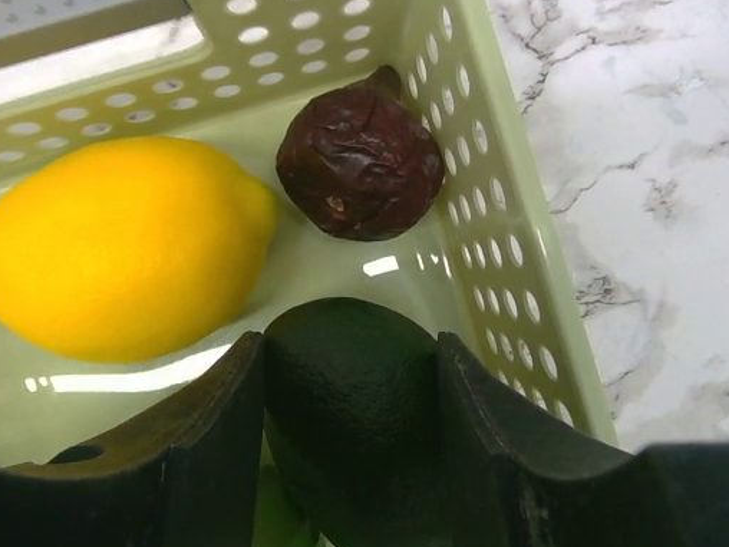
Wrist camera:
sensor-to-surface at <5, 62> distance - 13.0cm
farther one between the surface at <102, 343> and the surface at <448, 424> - the surface at <102, 343>
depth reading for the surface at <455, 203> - 18.0cm
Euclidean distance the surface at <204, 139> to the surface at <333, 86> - 5.0cm
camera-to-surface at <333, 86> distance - 20.3cm
